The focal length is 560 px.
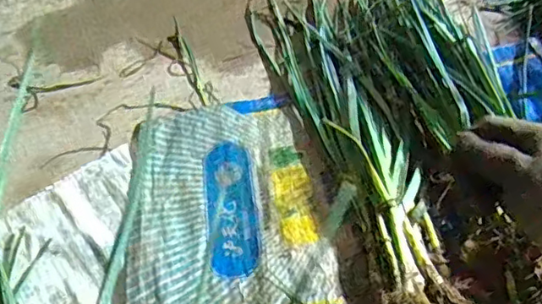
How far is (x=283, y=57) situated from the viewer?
1.34 meters

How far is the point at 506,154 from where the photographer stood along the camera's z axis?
14.73 inches

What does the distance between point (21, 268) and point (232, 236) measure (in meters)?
0.37

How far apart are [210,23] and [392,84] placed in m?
0.57

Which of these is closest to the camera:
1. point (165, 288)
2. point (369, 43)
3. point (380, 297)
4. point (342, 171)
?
point (380, 297)

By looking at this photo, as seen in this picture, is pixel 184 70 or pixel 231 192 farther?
pixel 184 70

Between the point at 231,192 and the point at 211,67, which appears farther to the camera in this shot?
the point at 211,67

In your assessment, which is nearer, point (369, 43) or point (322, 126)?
point (322, 126)

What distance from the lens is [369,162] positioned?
97.9 centimetres

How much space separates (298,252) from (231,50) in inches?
25.63

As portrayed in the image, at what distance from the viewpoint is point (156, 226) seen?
1.00 meters

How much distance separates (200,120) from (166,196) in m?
0.22

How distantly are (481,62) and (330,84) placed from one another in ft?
1.06

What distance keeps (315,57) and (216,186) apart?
1.403 feet

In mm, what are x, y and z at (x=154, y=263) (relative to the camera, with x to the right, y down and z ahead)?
(-195, 187, 947)

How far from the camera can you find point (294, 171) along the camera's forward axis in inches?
41.72

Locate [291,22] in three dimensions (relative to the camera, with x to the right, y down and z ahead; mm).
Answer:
(54, -335, 1444)

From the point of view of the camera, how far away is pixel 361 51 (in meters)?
1.27

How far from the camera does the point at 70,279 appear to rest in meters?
0.97

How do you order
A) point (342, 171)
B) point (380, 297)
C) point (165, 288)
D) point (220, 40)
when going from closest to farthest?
point (380, 297) → point (165, 288) → point (342, 171) → point (220, 40)

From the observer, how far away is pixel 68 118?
1.28m

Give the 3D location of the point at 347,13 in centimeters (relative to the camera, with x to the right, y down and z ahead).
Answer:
(20.0, -35.7, 143.7)

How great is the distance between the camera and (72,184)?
3.699ft
